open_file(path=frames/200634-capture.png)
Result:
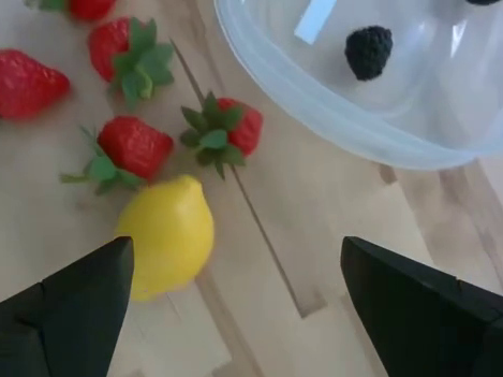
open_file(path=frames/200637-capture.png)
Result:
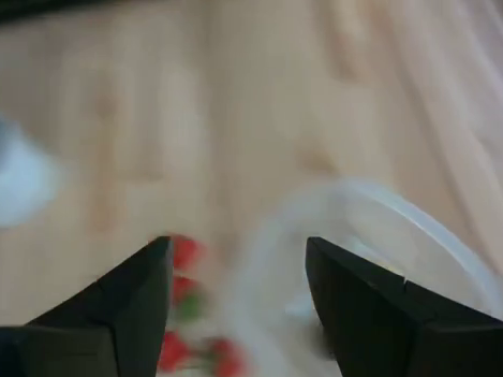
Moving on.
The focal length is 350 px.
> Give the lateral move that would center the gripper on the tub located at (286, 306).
right 49 millimeters
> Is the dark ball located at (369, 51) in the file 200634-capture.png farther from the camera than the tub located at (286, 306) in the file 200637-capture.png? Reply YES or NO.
NO
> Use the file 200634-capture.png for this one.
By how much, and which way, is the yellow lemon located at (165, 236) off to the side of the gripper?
left 32 millimeters
